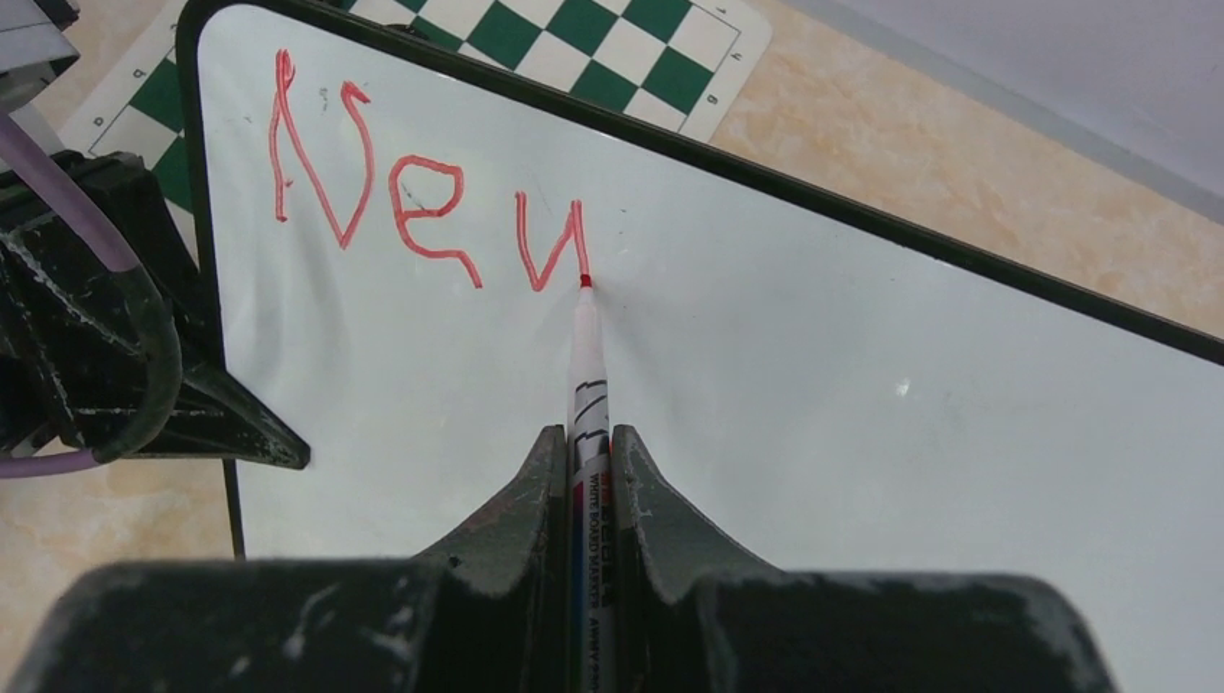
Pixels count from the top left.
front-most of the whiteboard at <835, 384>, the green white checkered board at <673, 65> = whiteboard
